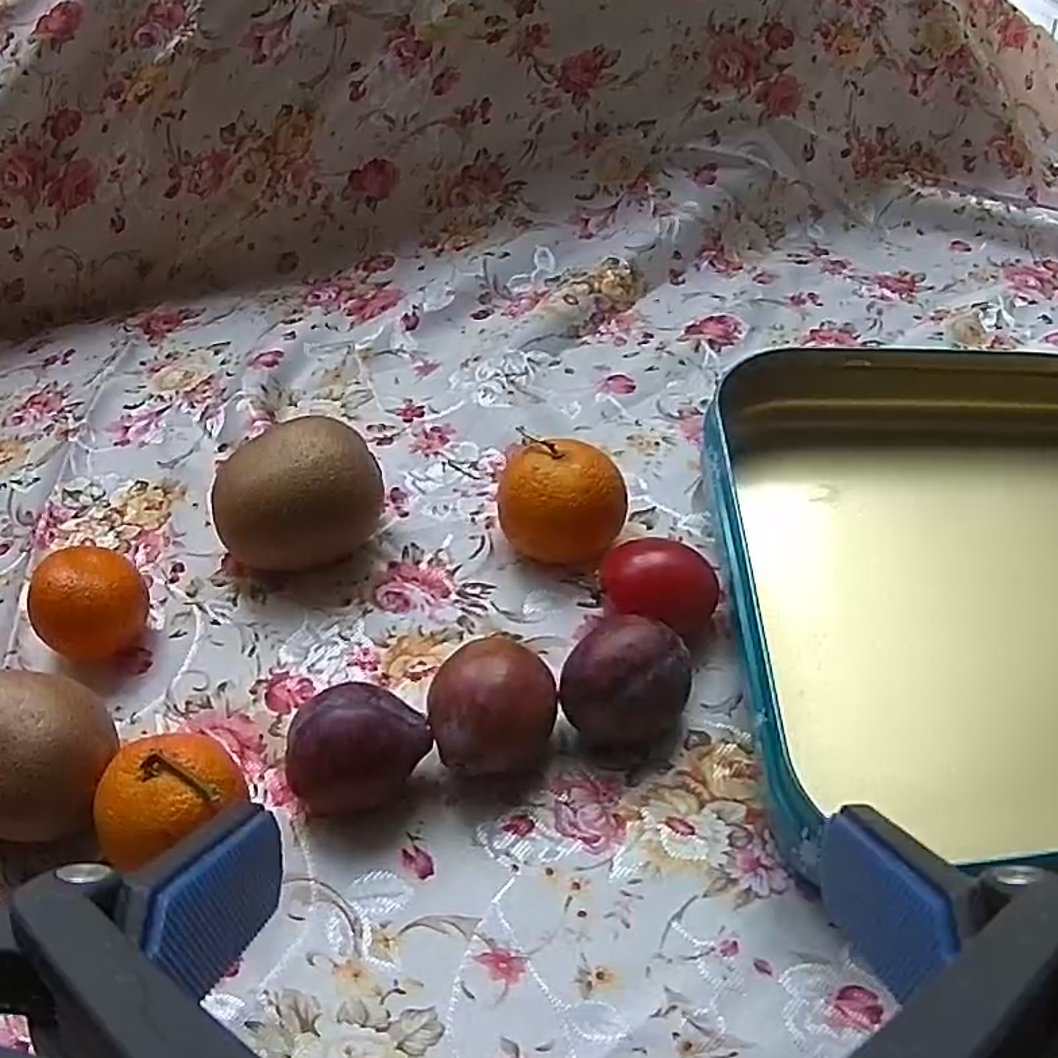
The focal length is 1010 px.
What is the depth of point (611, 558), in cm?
31.0
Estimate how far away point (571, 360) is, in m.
0.42
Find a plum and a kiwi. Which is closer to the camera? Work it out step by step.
Plum: pixel (628, 675), depth ~ 27.2 cm
Kiwi: pixel (297, 493), depth ~ 31.2 cm
Comparison: 27.2 < 31.2
Closer: plum
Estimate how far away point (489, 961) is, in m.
0.24
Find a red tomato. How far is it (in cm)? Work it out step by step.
Location: (657, 578)
Edges: (604, 559), (718, 604)
Span in the image = sqrt((718 - 604)**2 + (604 - 559)**2) = 123 px
Actual span ~ 3.7 cm
Depth = focal length * actual span / span in the image = 1010 * 3.7 / 123 = 30.4 cm
